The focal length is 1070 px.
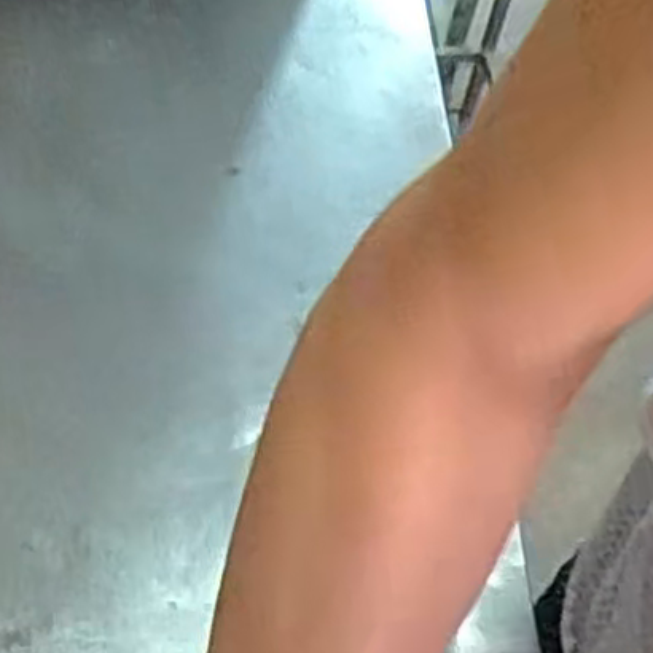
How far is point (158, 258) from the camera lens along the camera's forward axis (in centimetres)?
75.4

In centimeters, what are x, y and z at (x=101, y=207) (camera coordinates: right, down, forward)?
(-16.9, -8.9, 79.6)

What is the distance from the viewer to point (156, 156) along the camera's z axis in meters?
0.848

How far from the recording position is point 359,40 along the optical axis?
36.14 inches

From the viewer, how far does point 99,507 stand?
0.647m

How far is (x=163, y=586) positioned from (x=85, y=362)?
16.6 cm

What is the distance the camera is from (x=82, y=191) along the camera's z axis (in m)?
0.806

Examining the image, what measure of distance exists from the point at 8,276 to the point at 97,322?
73 mm

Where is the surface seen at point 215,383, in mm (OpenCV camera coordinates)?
(-74, 38, 710)

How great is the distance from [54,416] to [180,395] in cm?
8.4

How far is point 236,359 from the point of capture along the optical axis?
0.719 m

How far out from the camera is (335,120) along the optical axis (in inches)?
34.57

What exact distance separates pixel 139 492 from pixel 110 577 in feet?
0.192

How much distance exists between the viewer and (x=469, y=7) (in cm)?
214.3

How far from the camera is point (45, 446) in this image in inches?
26.07

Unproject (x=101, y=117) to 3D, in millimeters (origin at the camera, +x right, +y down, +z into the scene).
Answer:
(-191, -176, 903)

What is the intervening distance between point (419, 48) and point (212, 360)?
0.383 meters
